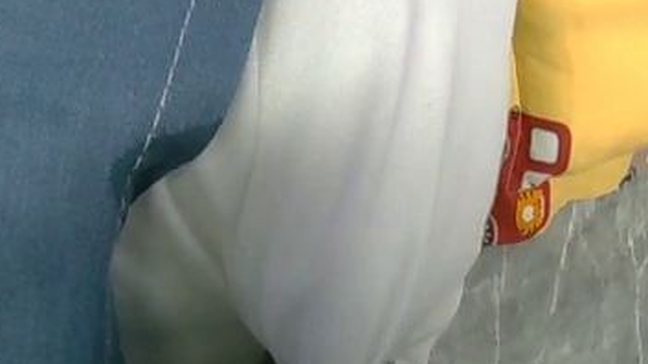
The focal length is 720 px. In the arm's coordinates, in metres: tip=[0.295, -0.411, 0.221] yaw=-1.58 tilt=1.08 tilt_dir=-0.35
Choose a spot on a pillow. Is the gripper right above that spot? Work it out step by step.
Pillow: pixel (645, 0)
Going straight down, the gripper lands at: (113, 337)
Gap right in the picture ≈ 0.231 m
Gap up in the picture ≈ 0.176 m
Picture right, in the arm's axes = (cos(yaw), sin(yaw)) = (cos(-1.58), sin(-1.58)) = (-0.009, -1.000)
Picture up, in the arm's axes = (-sin(yaw), cos(yaw)) = (1.000, -0.009)
Move = gap right * picture right + gap up * picture up = 0.231 * (-0.009, -1.000) + 0.176 * (1.000, -0.009) = (0.174, -0.233) m
Goal = tip + move = (0.295, -0.411) + (0.174, -0.233) = (0.469, -0.644) m
Length of the move = sqrt(0.174^2 + (-0.233)^2) = 0.291 m
Lined up (within 0.02 m)? 0.291 >= 0.02, so no
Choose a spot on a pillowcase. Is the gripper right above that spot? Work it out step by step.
Pillowcase: pixel (627, 47)
Going straight down, the gripper lands at: (113, 337)
Gap right in the picture ≈ 0.227 m
Gap up in the picture ≈ 0.153 m
Picture right, in the arm's axes = (cos(yaw), sin(yaw)) = (cos(-1.58), sin(-1.58)) = (-0.009, -1.000)
Picture up, in the arm's axes = (-sin(yaw), cos(yaw)) = (1.000, -0.009)
Move = gap right * picture right + gap up * picture up = 0.227 * (-0.009, -1.000) + 0.153 * (1.000, -0.009) = (0.151, -0.228) m
Goal = tip + move = (0.295, -0.411) + (0.151, -0.228) = (0.446, -0.639) m
Length of the move = sqrt(0.151^2 + (-0.228)^2) = 0.273 m
Lined up (within 0.02 m)? 0.273 >= 0.02, so no
